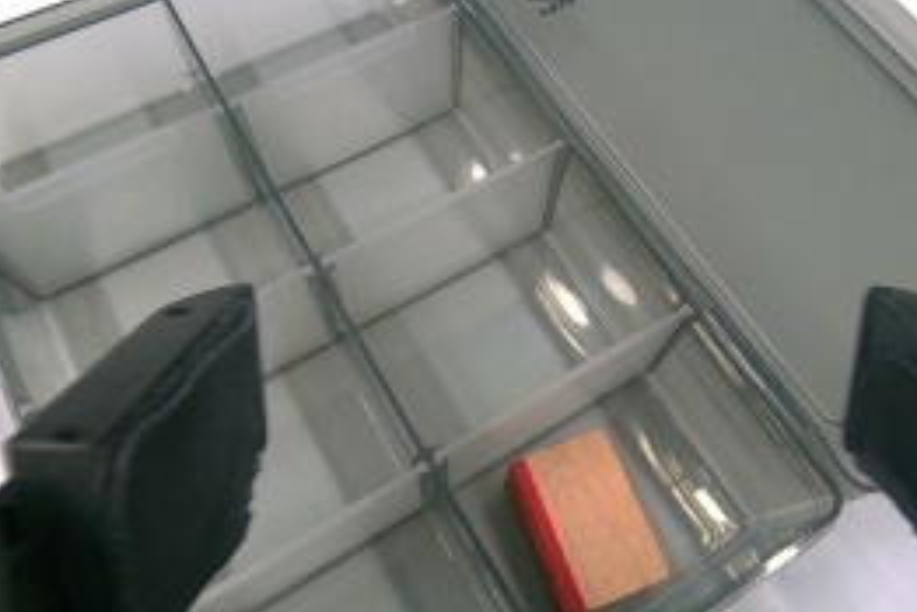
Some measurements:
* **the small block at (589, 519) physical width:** 3 cm
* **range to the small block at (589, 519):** 16 cm
